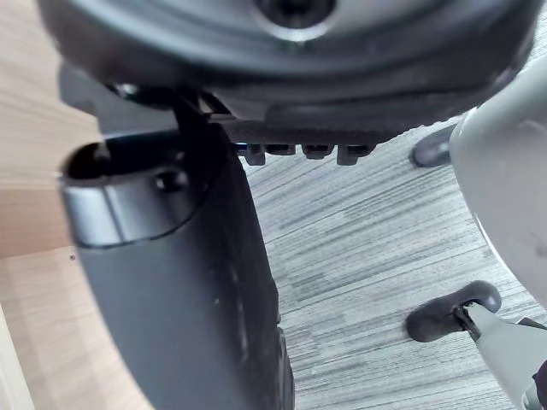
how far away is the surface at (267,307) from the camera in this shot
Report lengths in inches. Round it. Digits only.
3
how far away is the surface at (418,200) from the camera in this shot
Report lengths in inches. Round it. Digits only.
21
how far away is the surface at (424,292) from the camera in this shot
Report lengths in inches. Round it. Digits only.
21
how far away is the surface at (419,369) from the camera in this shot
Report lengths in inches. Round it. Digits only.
21
